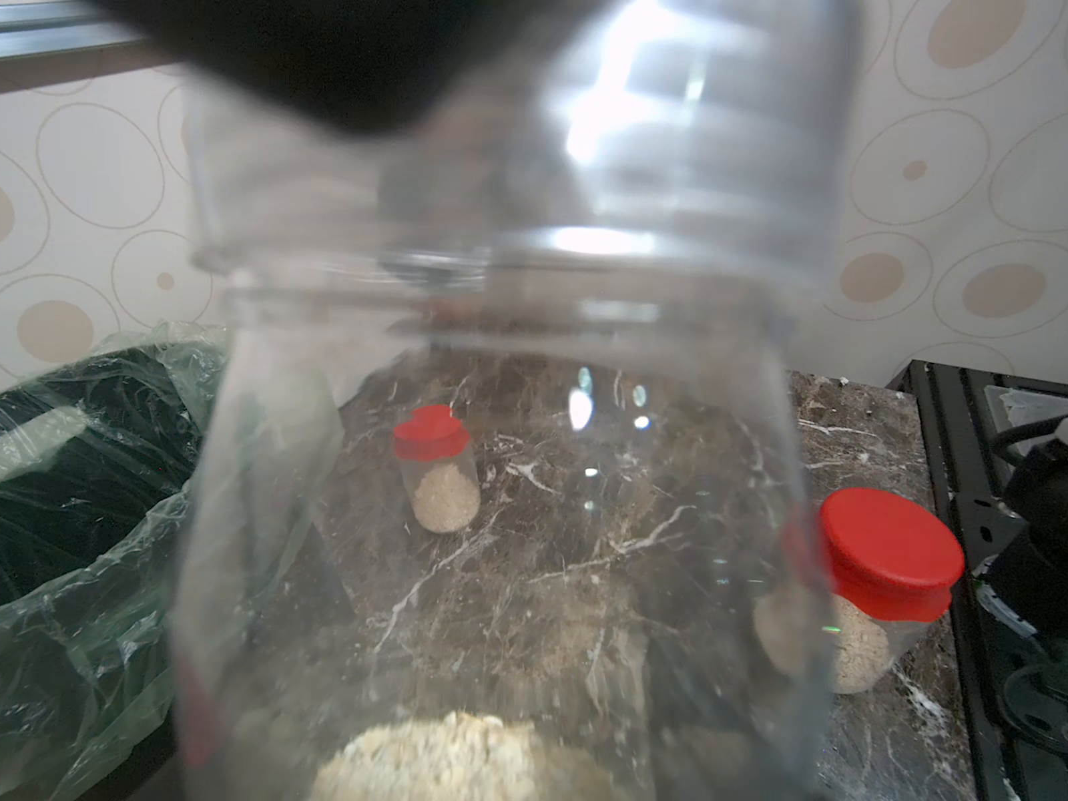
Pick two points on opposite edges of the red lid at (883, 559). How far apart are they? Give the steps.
True span: about 7.0 cm
Edge pixels: (862, 610), (908, 500)
Span in pixels = sqrt((908 - 862)^2 + (610 - 500)^2) = 119 px
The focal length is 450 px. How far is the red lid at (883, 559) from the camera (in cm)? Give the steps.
Distance = focal length * true span / span in pixels = 450 * 7.0 / 119 = 26.5 cm
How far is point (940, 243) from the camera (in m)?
0.49
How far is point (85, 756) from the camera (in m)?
0.18
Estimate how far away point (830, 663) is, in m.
0.31
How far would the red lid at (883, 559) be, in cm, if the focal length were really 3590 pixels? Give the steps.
Distance = focal length * true span / span in pixels = 3590 * 7.0 / 119 = 211.2 cm
